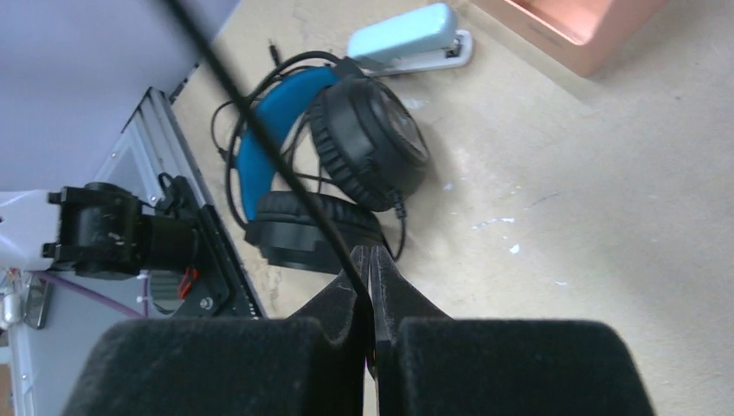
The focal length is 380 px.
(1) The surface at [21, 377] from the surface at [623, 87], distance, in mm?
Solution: 977
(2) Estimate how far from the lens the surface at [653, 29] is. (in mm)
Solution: 245
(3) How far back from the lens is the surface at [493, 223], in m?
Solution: 0.281
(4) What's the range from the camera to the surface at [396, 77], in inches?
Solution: 13.7
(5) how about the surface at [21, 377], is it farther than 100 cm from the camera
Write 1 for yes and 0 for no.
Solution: 0
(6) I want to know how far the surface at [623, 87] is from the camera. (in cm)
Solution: 24.9
